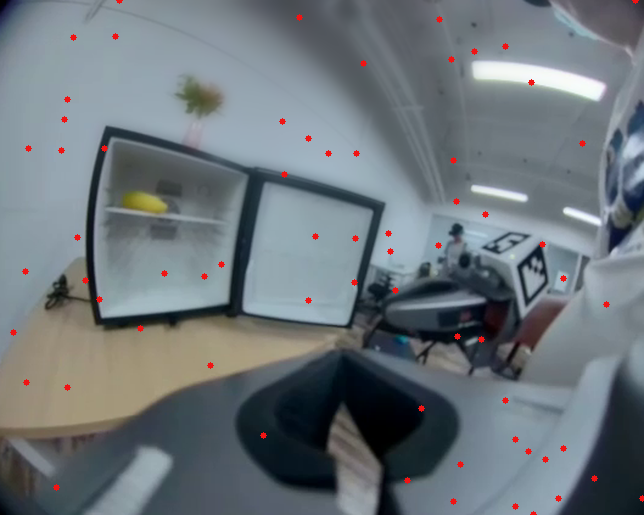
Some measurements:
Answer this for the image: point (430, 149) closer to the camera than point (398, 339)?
no

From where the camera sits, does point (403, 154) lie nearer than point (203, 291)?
no

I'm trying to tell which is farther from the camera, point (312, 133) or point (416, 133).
point (416, 133)

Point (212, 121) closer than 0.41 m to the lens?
no

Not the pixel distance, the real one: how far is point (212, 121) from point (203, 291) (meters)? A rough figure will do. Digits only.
1.0

